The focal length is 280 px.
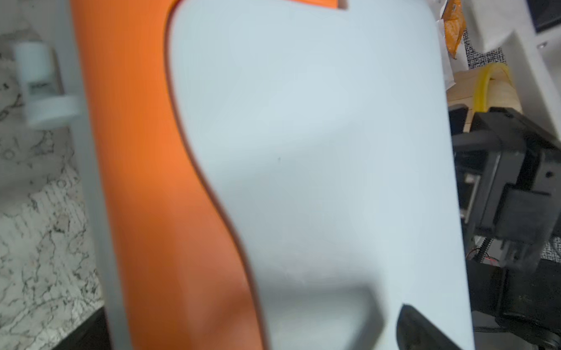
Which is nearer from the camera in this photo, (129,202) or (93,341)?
(129,202)

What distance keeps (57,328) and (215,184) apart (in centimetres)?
18.1

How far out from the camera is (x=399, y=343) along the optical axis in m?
0.098

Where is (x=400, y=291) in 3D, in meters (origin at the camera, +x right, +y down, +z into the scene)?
(0.039, 0.036, 0.101)

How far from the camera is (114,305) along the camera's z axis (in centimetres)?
6.1

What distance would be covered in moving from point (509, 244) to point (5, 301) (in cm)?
27.7

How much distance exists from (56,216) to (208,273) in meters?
0.157

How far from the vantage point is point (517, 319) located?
36.4 cm

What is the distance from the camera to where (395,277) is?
99mm

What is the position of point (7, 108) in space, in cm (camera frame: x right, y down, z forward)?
(-15.8, -3.6, 14.3)

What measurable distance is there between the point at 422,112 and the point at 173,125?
94 millimetres

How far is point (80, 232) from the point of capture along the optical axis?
0.168m

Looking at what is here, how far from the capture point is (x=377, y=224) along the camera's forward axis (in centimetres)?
9.5

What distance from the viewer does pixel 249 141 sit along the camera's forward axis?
0.222 feet

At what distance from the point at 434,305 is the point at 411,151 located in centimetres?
5.4

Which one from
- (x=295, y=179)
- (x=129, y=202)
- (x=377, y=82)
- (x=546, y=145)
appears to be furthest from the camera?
(x=546, y=145)

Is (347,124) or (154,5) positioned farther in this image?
(347,124)

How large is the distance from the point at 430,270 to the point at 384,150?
0.047 m

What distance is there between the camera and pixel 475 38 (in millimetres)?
162

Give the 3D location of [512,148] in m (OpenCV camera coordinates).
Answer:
(0.102, -0.012, 0.136)

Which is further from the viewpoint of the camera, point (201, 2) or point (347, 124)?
point (347, 124)

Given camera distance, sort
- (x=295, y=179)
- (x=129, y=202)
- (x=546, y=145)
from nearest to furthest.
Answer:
(x=129, y=202)
(x=295, y=179)
(x=546, y=145)

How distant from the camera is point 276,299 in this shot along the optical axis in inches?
2.88
